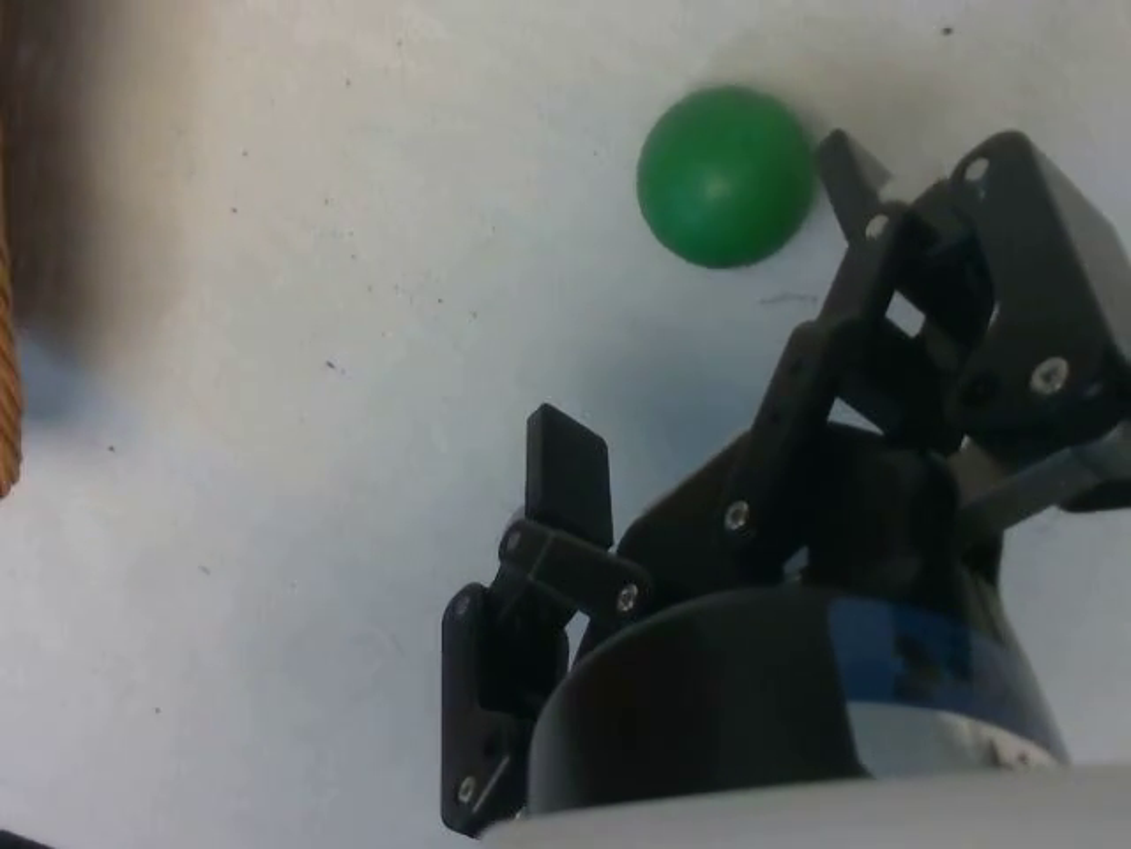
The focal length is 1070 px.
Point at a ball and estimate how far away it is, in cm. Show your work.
Pixel: (723, 175)
Edges: (727, 85), (727, 267)
Apparent size = 267 - 85 = 182 px
Actual size: about 4.3 cm
Depth = focal length * actual size / apparent size = 1070 * 4.3 / 182 = 25.3 cm
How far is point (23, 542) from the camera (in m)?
0.428
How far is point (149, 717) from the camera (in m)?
0.509
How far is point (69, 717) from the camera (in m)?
0.515
